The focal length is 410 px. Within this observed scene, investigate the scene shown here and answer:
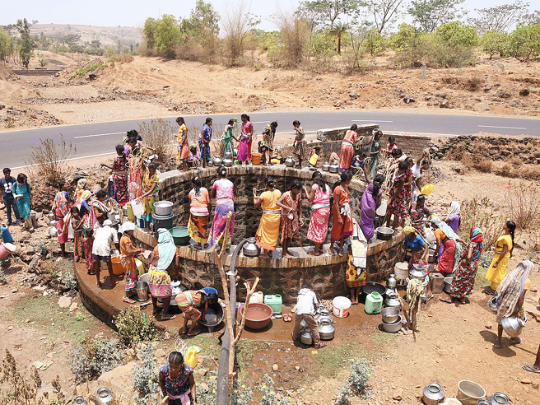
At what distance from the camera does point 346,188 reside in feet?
23.9

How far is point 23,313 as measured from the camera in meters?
7.61

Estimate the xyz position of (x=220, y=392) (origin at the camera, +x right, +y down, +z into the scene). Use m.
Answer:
(-0.46, 1.74, 3.71)

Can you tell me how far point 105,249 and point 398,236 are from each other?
17.9ft

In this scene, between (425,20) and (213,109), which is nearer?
(213,109)

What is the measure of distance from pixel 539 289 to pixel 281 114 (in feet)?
54.3

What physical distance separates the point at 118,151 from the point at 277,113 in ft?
48.6

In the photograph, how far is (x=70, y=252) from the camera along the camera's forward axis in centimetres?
947

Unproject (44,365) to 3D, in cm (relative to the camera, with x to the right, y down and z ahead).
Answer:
(-353, 254, 625)

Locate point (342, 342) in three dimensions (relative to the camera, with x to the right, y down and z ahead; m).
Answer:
(1.14, 2.24, 6.52)

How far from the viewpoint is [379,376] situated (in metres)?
5.75

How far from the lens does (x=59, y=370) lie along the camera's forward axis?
619cm

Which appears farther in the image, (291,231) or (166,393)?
(291,231)

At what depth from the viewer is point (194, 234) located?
747 centimetres

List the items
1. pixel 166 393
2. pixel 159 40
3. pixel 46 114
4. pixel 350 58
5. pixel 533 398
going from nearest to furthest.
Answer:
pixel 166 393 < pixel 533 398 < pixel 46 114 < pixel 350 58 < pixel 159 40

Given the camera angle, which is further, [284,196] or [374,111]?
[374,111]

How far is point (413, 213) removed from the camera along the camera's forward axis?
843cm

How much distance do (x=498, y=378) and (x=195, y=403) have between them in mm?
4169

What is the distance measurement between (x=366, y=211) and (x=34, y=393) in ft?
19.1

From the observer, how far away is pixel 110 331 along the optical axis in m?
7.05

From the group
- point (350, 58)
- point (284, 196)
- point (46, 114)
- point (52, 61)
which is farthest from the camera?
point (52, 61)

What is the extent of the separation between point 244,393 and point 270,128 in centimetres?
792

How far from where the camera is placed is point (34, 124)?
63.7 feet
